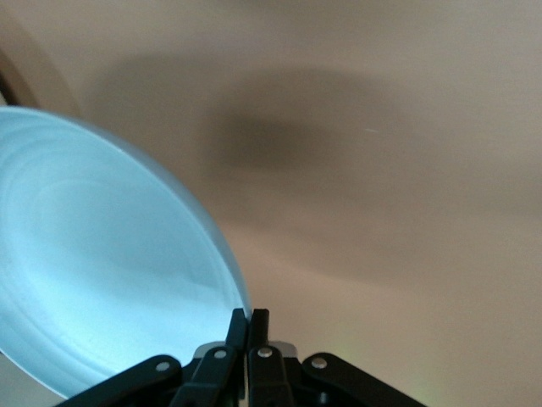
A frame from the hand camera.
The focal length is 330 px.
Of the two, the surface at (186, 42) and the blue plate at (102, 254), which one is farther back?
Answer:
the surface at (186, 42)
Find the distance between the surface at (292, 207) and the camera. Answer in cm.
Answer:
31.2 cm
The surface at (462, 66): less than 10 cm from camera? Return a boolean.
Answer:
false
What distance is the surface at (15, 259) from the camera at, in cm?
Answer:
19.9 cm
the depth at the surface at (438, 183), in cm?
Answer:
25.4 cm
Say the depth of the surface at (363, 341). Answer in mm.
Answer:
412 mm
